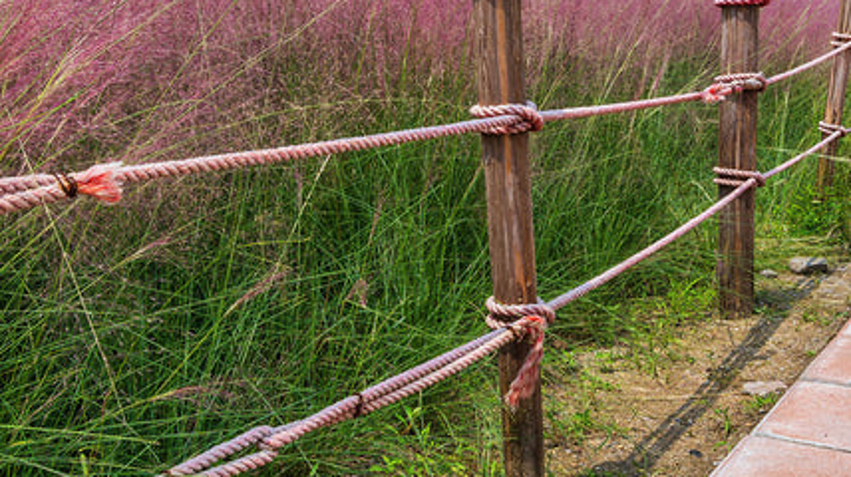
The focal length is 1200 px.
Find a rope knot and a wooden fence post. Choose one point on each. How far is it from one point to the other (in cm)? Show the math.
Rope knot: at (535, 334), depth ≈ 198.3 cm
Wooden fence post: at (508, 199), depth ≈ 194.2 cm
Offset across the image ≈ 22.8 cm
Depth offset = 198.3 - 194.2 = 4.1 cm
Distance = sqrt(offset across the image^2 + depth offset^2) = sqrt(22.8^2 + 4.1^2) = 23.2 cm
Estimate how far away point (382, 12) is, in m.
2.914
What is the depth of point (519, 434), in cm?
201.1
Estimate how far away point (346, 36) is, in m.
2.870
